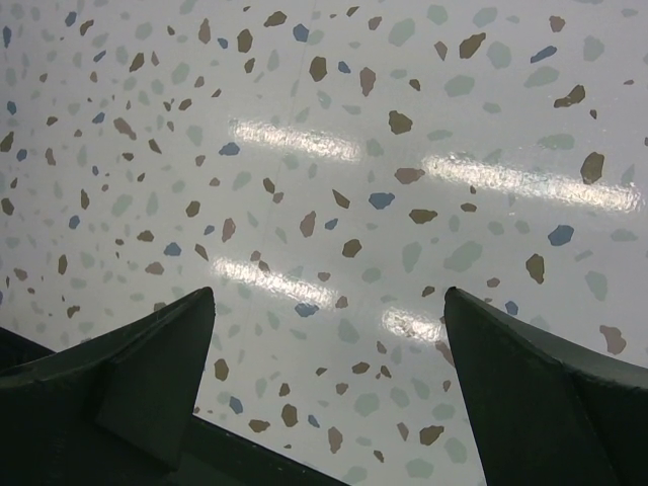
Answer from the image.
> Depth reading at point 148,393?
(A) 64.9 cm
(B) 9.6 cm
(C) 34.3 cm
(D) 18.1 cm
B
> I need the actual distance from point 573,19 to point 203,82, not the on-screen one.
(A) 27.6 cm
(B) 46.3 cm
A
> If I drew a straight line from point 129,61 to point 35,286, how long would it be?
(A) 24.7 cm
(B) 52.8 cm
(C) 11.5 cm
A
> How much distance lies between point 194,320 and point 148,393, point to point?
(A) 5.1 cm
(B) 3.4 cm
B
